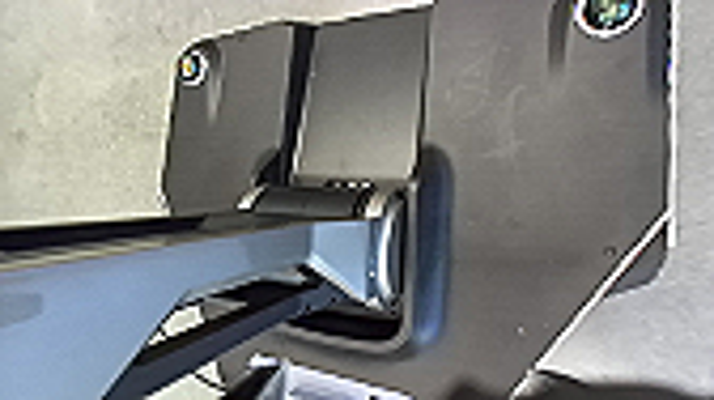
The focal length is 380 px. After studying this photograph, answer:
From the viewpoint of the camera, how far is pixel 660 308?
0.560 m

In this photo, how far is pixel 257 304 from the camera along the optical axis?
0.262 meters

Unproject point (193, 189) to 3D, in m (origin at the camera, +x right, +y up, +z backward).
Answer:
(-0.247, 0.016, -0.583)

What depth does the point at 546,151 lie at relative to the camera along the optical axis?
377 millimetres

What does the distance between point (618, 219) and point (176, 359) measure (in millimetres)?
366

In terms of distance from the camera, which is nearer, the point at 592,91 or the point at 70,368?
the point at 70,368

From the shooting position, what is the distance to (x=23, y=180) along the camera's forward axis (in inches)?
50.30

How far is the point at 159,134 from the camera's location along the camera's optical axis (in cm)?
100.5

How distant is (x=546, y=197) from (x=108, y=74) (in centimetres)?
119.0

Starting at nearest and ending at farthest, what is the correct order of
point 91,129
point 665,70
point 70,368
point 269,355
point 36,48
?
1. point 70,368
2. point 665,70
3. point 269,355
4. point 91,129
5. point 36,48

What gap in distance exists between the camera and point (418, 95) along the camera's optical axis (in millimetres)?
478

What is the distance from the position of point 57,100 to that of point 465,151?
1.329 m

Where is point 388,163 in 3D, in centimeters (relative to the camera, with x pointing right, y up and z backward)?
(4.1, 4.6, -48.3)

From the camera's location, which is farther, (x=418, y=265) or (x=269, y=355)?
(x=269, y=355)

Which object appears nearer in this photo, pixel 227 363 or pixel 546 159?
pixel 546 159

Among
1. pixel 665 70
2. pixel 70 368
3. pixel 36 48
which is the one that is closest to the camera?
pixel 70 368

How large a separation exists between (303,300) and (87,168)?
1146 millimetres

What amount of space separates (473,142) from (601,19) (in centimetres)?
16.0

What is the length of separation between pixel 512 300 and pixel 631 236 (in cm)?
11.7

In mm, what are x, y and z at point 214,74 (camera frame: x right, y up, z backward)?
(-214, 190, -581)

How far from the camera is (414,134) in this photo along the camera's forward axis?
47.2 centimetres

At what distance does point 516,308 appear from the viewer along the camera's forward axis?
14.43 inches

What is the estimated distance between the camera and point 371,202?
0.360m
